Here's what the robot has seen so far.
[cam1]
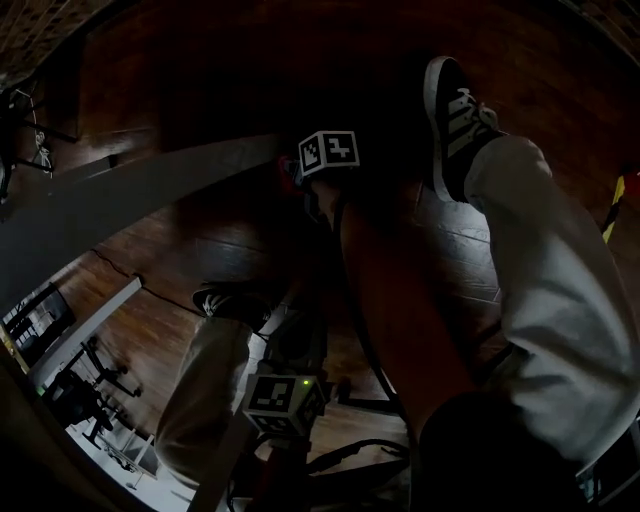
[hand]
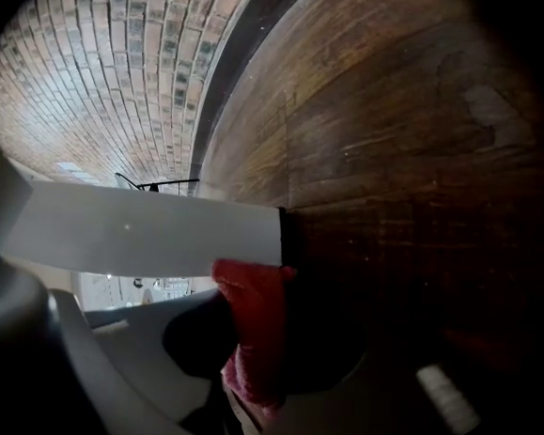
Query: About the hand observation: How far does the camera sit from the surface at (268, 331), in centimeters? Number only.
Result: 6.9
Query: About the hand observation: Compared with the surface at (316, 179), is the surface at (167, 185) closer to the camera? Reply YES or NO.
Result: NO.
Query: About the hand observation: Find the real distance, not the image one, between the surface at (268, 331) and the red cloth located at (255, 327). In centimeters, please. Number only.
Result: 0.8
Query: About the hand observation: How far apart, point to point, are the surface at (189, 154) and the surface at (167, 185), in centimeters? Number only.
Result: 88.7
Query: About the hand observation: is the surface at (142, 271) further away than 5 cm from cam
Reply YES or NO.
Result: YES.
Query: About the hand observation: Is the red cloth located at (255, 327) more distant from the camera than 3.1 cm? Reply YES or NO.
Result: YES.
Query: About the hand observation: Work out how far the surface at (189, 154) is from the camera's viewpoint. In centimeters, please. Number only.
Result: 89.0
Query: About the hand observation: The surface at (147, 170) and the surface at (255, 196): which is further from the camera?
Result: surface at (147, 170)
